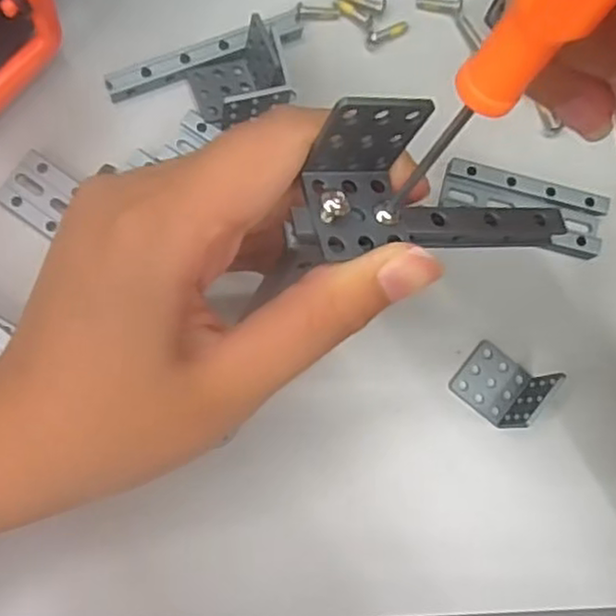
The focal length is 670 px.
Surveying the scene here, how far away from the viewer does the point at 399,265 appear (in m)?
0.160

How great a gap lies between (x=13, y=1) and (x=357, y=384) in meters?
0.175

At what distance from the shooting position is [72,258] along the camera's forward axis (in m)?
0.153

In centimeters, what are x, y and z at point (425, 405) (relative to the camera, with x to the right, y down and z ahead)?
(4.6, 3.9, 26.6)

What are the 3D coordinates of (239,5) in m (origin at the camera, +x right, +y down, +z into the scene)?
(-0.028, -0.120, 0.279)

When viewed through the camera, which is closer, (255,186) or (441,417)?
(255,186)

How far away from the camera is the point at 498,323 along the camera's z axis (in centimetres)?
27.3

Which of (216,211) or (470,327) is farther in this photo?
(470,327)

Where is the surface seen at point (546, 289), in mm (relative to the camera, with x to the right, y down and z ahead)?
(93, -7, 277)

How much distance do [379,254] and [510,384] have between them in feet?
0.439

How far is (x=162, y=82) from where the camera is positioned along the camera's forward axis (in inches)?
10.47

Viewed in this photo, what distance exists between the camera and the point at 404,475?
26.1 centimetres

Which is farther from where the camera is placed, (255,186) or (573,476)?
(573,476)

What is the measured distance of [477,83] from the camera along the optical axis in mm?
132

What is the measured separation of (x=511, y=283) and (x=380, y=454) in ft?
0.281

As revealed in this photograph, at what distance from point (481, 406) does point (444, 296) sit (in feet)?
0.149

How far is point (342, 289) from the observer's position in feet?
0.522

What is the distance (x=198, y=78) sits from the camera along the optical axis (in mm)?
268

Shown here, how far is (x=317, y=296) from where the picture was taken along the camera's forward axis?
15.9 centimetres

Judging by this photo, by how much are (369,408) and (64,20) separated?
0.193 metres

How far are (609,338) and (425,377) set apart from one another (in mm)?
73
